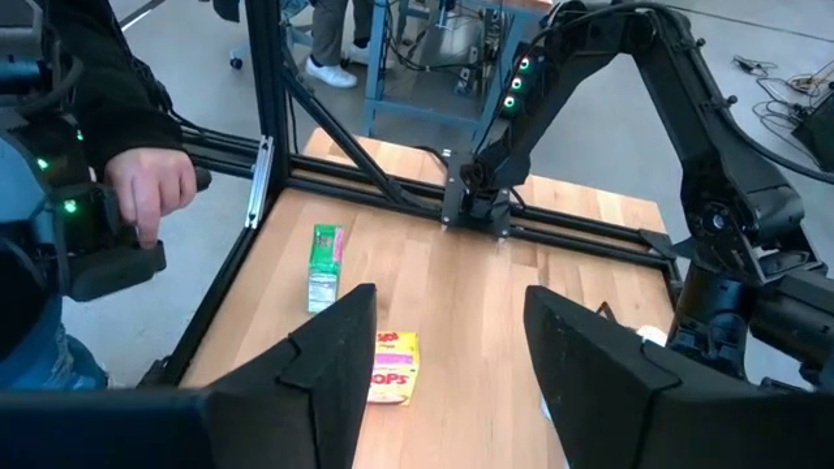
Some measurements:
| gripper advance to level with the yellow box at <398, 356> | 0.289 meters. |
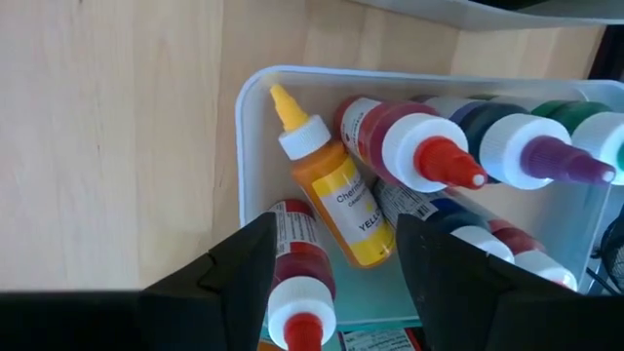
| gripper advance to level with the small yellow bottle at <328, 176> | 0.067 meters. |
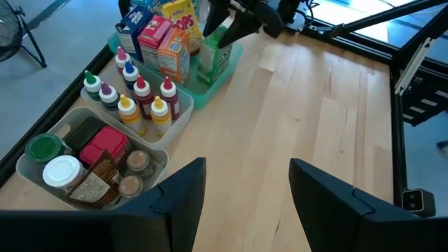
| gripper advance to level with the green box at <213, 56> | 0.384 meters. |
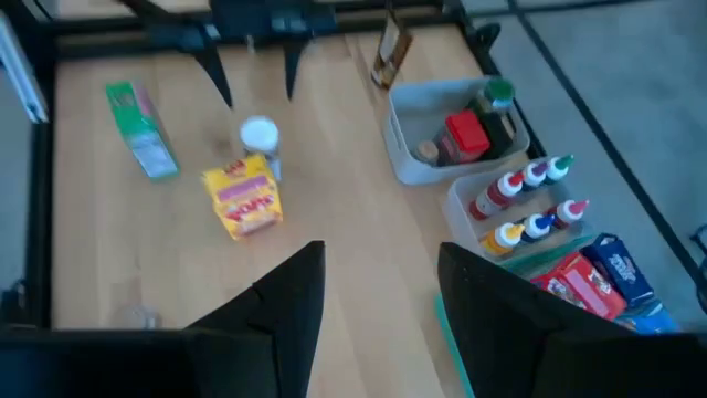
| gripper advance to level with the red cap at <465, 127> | 0.422 meters. |
